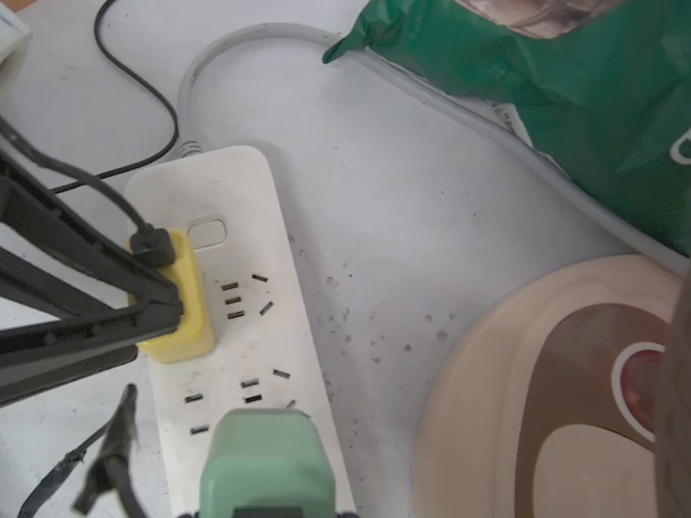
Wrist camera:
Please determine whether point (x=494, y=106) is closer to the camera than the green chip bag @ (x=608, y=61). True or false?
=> false
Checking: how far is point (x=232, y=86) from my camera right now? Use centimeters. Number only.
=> 25.8
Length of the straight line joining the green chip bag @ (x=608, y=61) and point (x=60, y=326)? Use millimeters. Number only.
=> 225
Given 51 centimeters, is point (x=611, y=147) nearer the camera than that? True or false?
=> true
